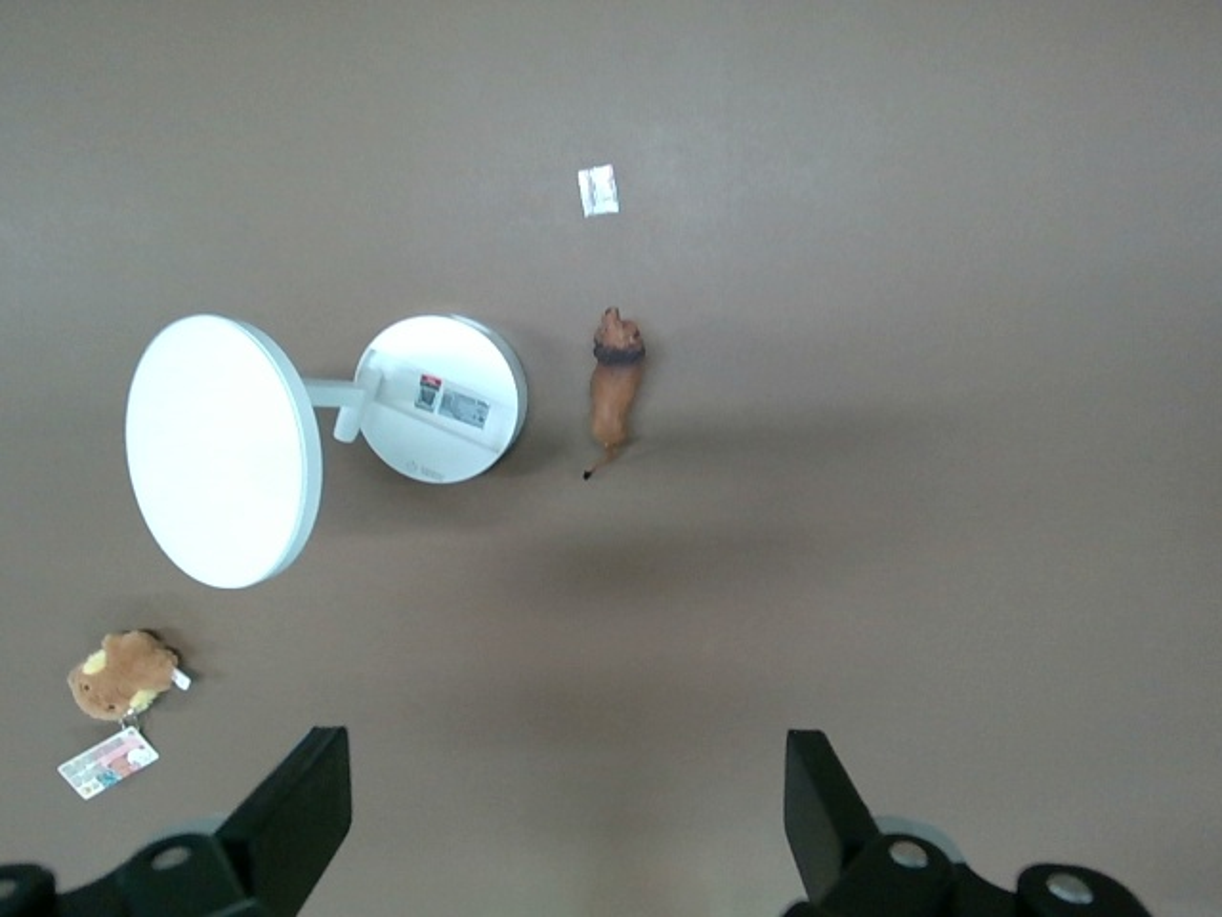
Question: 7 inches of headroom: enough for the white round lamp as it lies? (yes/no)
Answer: no

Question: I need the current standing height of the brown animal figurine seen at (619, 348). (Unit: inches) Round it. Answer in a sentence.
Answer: In this pose, the height of the brown animal figurine seen at (619, 348) is 3 inches.

